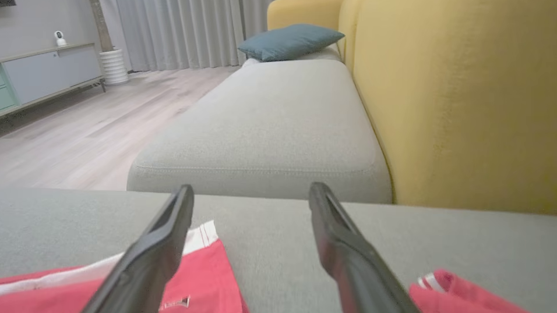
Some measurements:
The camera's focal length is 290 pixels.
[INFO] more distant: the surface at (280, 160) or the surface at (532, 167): surface at (280, 160)
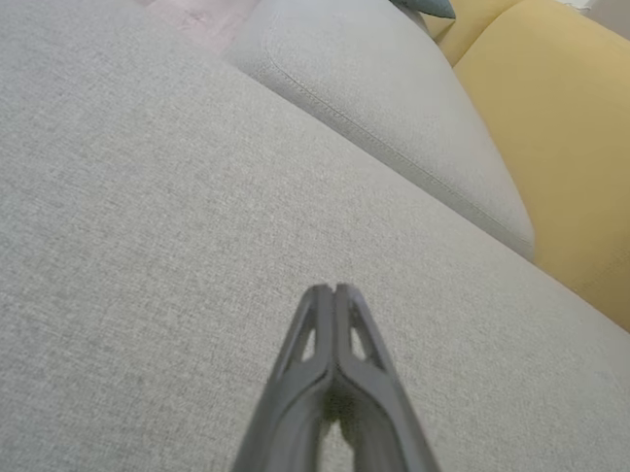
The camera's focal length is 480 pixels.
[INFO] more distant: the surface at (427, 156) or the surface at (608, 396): surface at (427, 156)
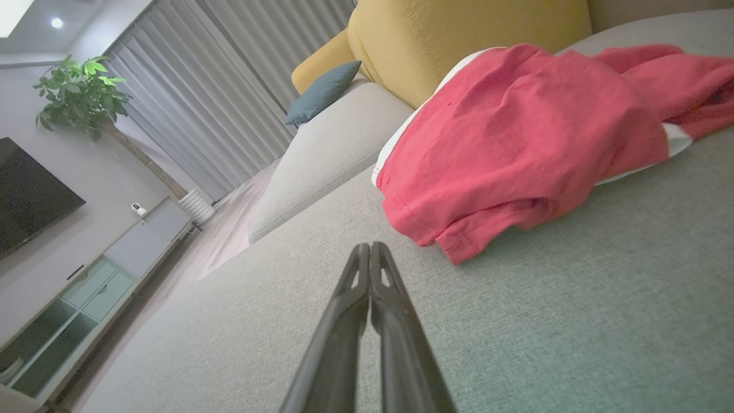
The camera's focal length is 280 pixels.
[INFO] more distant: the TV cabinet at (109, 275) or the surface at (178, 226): surface at (178, 226)
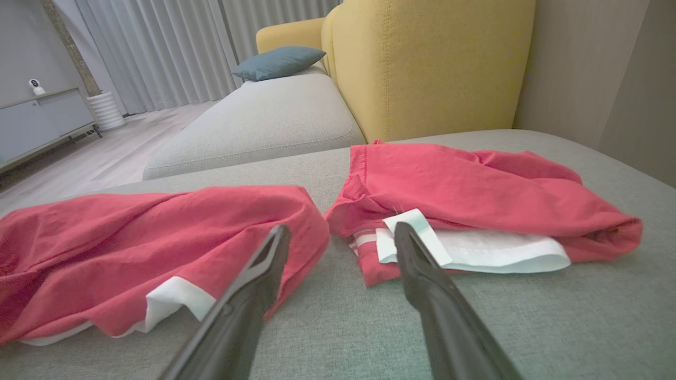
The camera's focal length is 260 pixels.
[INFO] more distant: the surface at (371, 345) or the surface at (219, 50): surface at (219, 50)
